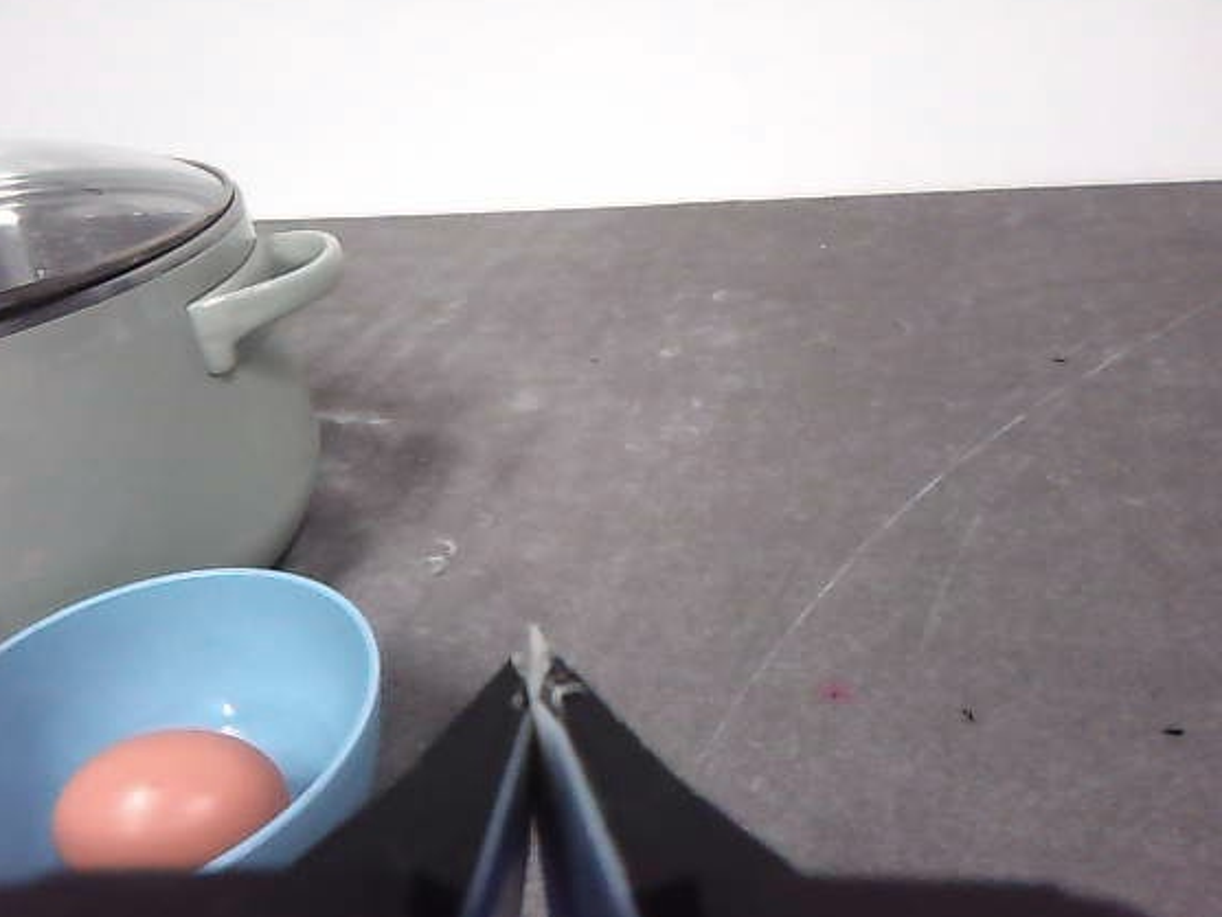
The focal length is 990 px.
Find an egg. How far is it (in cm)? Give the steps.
Pixel: (165, 799)
Edges: (57, 801), (287, 796)
Size in pixels = sqrt((287 - 57)^2 + (801 - 796)^2) = 230 px
True size ≈ 5.8 cm
Depth = focal length * true size / size in pixels = 990 * 5.8 / 230 = 25.0 cm
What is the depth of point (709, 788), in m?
0.273
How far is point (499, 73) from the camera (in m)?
0.744
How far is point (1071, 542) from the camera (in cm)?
34.5
